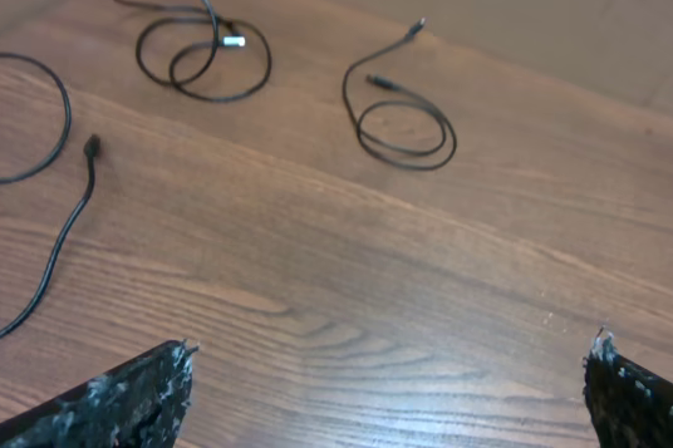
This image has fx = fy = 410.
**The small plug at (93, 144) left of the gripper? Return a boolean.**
true

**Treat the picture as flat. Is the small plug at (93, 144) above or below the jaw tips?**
above

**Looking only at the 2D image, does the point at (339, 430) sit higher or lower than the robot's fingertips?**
lower

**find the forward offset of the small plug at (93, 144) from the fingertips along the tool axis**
12.6 inches

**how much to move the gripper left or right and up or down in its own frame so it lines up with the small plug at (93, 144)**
11.7 inches to the left and 1.3 inches down

